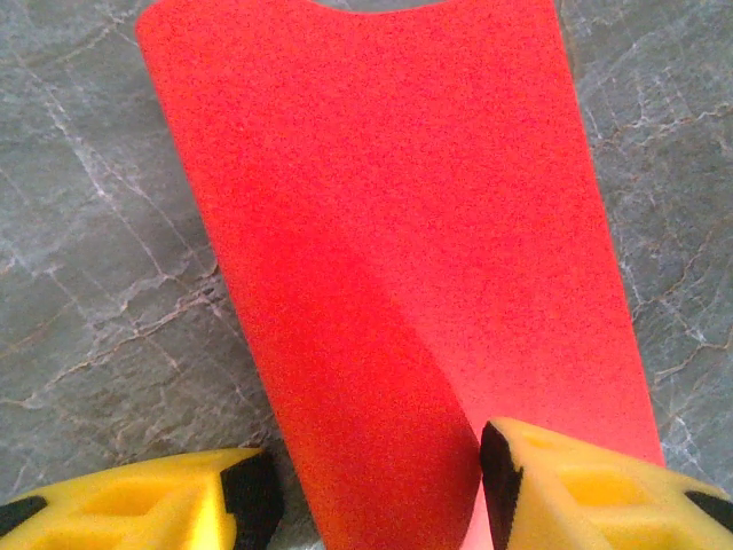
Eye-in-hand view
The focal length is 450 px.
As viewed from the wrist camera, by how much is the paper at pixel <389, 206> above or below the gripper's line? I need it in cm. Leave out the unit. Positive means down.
-4.5
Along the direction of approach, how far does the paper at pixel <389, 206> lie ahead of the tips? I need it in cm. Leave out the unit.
1.9
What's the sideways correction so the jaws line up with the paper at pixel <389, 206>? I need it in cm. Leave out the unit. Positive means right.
+0.4
